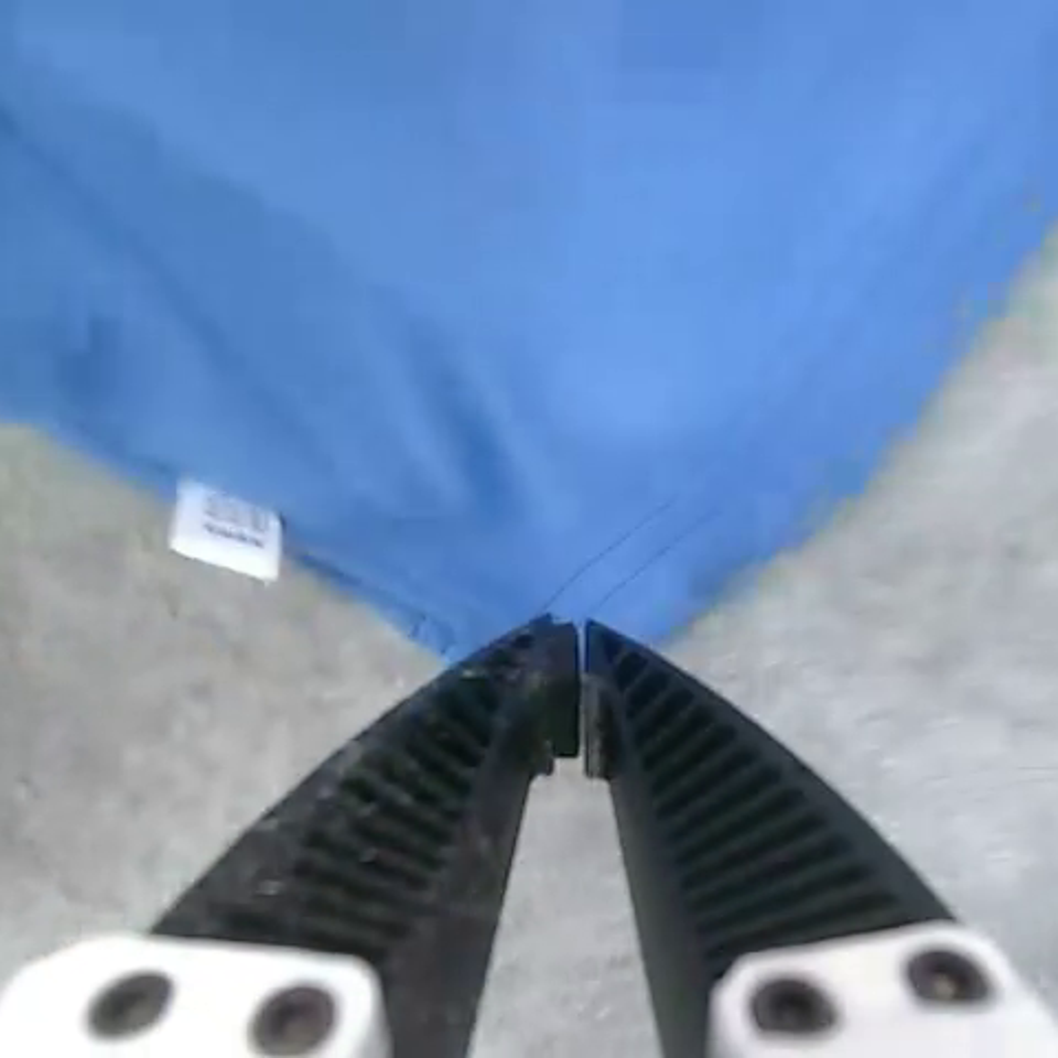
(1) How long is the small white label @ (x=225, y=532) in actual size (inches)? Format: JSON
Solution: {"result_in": 0.8}
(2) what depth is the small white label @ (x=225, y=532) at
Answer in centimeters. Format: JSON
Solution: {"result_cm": 17.7}
